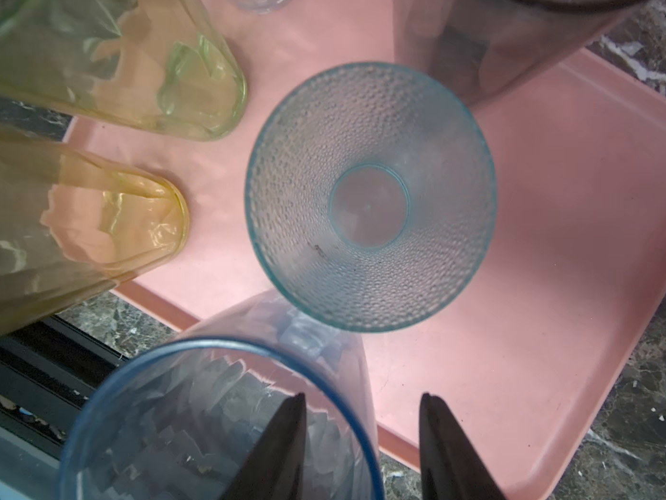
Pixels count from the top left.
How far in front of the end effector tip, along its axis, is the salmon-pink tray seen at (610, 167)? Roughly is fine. 14cm.
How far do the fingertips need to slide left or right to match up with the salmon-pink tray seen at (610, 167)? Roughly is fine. 17cm to the right.
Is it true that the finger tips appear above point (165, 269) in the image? No.
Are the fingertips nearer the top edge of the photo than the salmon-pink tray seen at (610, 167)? No.
